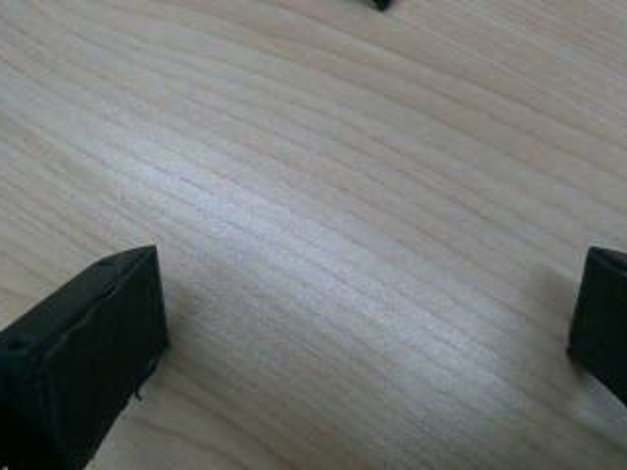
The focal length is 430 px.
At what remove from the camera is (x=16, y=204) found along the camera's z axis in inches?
4.31

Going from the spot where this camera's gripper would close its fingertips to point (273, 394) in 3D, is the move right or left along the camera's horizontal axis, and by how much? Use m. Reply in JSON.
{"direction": "left", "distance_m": 0.021}

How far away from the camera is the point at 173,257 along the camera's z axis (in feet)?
0.338

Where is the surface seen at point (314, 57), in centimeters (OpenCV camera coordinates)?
(0.0, -5.0, 12.0)

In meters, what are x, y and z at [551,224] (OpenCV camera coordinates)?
(0.058, -0.003, 0.102)

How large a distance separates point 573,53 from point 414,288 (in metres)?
0.084

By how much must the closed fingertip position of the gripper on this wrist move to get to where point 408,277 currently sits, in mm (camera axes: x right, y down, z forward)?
(10, 1, -13)

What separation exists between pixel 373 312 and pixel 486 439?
1.39 inches

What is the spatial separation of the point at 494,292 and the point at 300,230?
0.048 metres

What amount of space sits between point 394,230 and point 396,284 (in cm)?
1.4

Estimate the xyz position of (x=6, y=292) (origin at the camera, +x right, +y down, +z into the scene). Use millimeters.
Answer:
(-72, 14, 102)

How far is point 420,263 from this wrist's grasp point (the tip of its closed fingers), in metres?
0.017

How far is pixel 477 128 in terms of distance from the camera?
0.111 metres

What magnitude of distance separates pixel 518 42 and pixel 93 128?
0.397 ft

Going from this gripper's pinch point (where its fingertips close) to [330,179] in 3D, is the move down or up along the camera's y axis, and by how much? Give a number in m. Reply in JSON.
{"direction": "up", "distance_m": 0.023}

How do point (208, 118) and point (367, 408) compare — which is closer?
point (367, 408)

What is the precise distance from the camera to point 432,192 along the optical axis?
10.6cm

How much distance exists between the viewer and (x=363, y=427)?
0.089 meters

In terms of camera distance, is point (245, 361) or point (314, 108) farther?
point (314, 108)

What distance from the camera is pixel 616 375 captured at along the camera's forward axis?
0.074m

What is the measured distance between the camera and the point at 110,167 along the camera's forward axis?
0.367ft

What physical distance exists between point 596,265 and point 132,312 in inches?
3.32

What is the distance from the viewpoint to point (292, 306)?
0.098 m

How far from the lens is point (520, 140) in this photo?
11.0 centimetres

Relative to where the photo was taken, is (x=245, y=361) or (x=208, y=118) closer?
(x=245, y=361)
